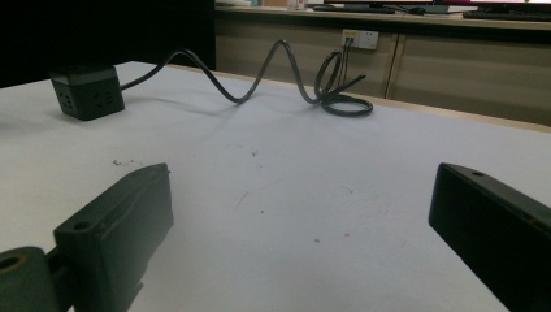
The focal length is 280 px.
<question>Do you think the point at x=222, y=264 or the cube at x=87, y=91 is closer to the camera?</question>
<answer>the point at x=222, y=264</answer>
<question>How far away from the viewer does the point at x=381, y=185 sit? A rough figure will do. Don't use digits.</question>
<answer>twenty-four centimetres</answer>
<question>How far off is the point at x=402, y=70 from whoever took this picture? A rough figure will do. Don't use digits.</question>
<answer>one hundred thirty-five centimetres</answer>
